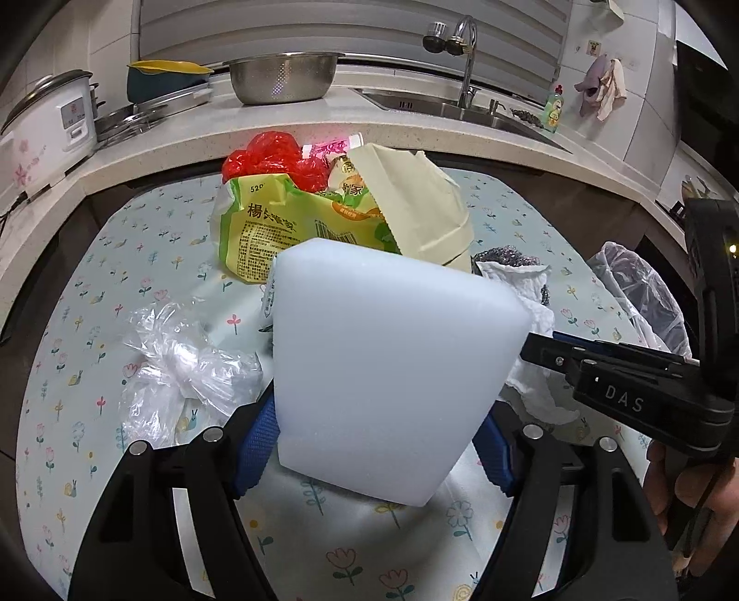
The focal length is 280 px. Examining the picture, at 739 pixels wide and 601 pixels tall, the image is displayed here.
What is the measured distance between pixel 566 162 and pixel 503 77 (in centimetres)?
70.4

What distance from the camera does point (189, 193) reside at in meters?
0.33

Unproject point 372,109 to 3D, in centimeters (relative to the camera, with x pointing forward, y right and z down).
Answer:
(44.4, 0.3, -35.4)

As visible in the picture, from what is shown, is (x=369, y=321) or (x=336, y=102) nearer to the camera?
(x=369, y=321)

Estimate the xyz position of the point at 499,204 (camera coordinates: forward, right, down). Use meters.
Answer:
(0.364, 0.185, -0.138)

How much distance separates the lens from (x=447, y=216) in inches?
5.33

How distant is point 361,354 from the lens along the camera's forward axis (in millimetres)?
82

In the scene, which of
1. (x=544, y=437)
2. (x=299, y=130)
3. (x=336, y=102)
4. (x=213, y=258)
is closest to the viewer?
(x=544, y=437)

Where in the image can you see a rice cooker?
(50, 120)

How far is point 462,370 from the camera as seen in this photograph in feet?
0.25

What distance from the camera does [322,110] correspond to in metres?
0.41

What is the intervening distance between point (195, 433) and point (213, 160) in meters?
0.38

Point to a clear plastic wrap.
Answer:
[184, 364]

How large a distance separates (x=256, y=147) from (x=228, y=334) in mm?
214

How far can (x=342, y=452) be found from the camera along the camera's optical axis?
101mm

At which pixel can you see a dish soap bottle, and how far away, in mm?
[554, 108], 757 mm

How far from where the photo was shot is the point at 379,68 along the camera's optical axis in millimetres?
726

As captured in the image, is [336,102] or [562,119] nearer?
[336,102]

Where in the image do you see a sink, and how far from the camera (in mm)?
[467, 108], 772 mm

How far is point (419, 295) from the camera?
0.07 m

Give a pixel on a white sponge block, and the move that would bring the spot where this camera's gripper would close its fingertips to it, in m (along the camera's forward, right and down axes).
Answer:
[393, 361], offset (-0.050, 0.007, -0.017)

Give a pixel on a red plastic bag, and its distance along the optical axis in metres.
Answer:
(268, 156), 0.273 metres
